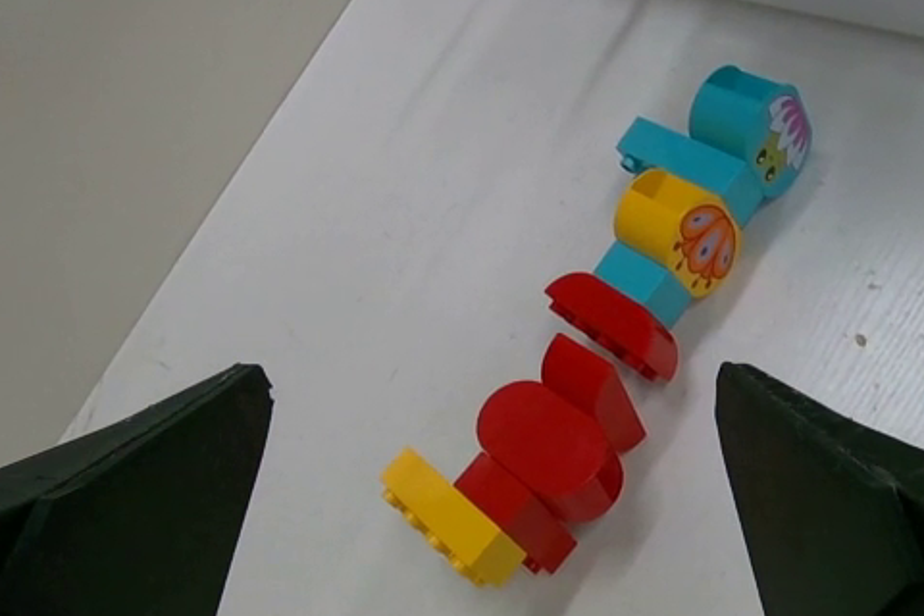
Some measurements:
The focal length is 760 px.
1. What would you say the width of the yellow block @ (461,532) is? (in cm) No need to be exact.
2
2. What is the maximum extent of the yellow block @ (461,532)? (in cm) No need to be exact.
7
